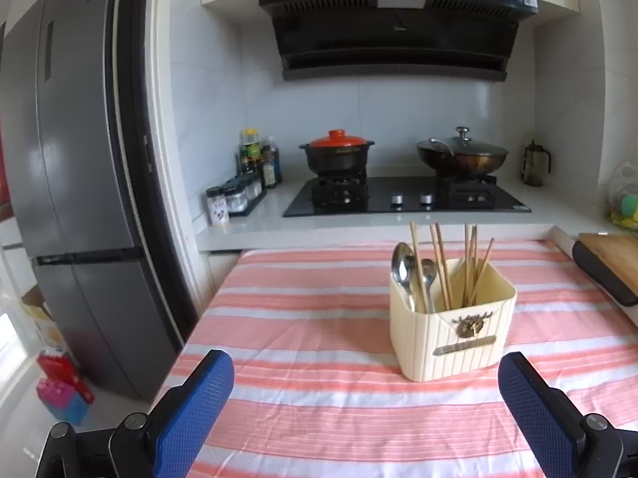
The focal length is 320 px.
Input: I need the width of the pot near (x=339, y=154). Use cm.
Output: 19.9 cm.
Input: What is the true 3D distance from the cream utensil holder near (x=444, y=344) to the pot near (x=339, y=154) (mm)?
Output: 732 mm.
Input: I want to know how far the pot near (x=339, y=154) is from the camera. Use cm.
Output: 95.0 cm.
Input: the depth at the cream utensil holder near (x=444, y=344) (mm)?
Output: 399 mm.
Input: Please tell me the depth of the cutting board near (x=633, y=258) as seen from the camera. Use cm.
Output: 55.5 cm.
